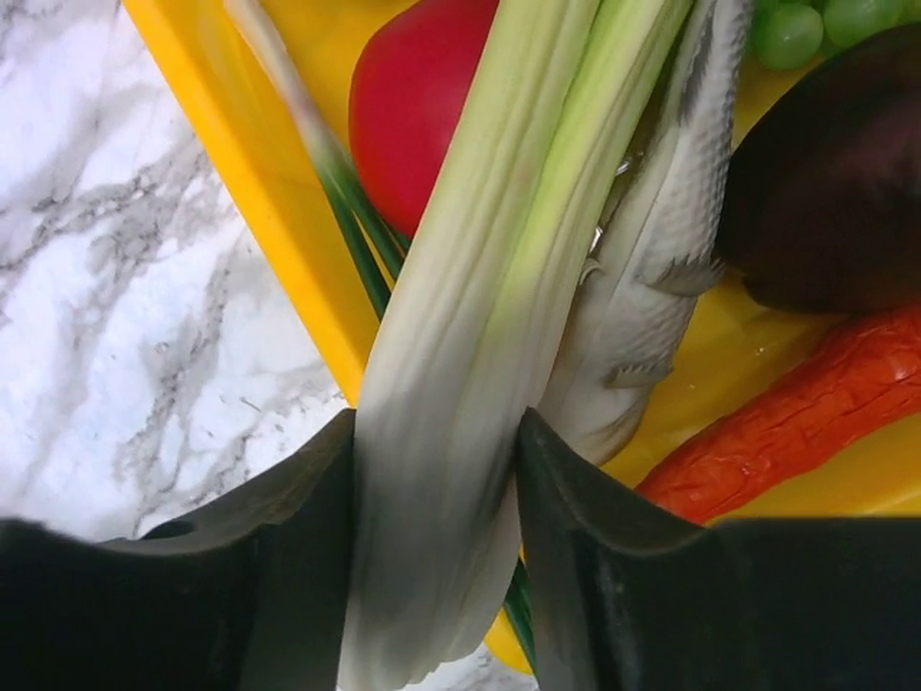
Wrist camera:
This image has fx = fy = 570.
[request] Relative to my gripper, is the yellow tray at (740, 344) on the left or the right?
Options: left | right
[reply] right
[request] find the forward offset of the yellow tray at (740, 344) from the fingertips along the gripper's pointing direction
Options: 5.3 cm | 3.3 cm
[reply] 5.3 cm
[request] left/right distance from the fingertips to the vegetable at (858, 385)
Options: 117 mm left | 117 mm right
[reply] 117 mm right
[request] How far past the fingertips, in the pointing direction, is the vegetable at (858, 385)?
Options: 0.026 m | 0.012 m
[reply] 0.012 m
